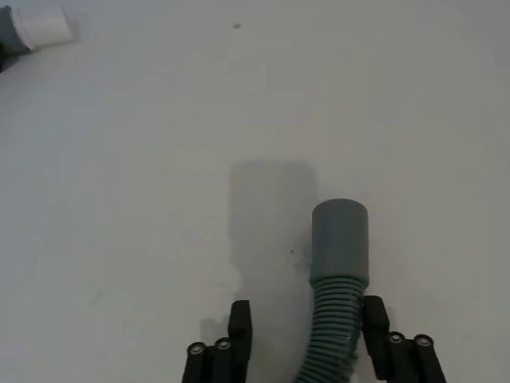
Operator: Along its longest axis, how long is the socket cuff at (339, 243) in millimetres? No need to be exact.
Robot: roughly 36 mm
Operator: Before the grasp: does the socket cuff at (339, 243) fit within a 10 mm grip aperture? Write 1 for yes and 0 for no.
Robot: 0
